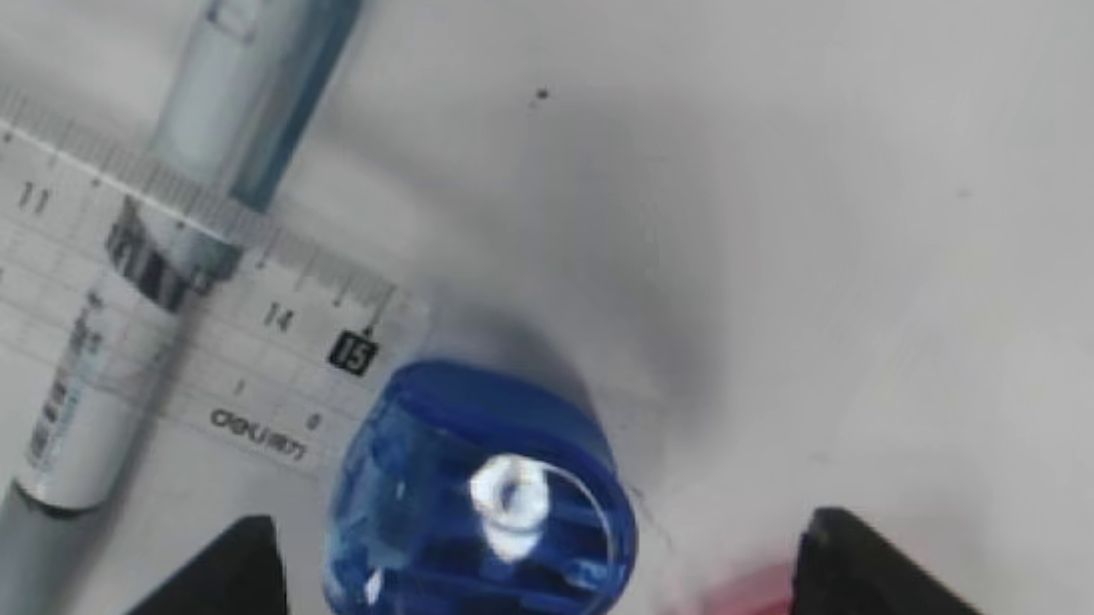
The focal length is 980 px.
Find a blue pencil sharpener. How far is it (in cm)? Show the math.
Position in the image: (483, 527)
Edges: (340, 483), (633, 551)
Span in the image = √((633 − 340)² + (551 − 483)²) = 301 px
Physical span ≈ 4.0 cm
Distance from the camera = focal length × physical span ÷ span in the image = 980 × 4.0 ÷ 301 = 13.0 cm
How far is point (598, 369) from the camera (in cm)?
14.1
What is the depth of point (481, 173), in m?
0.129
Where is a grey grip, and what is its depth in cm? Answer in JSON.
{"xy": [33, 557], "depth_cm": 13.1}
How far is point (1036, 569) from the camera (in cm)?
16.4
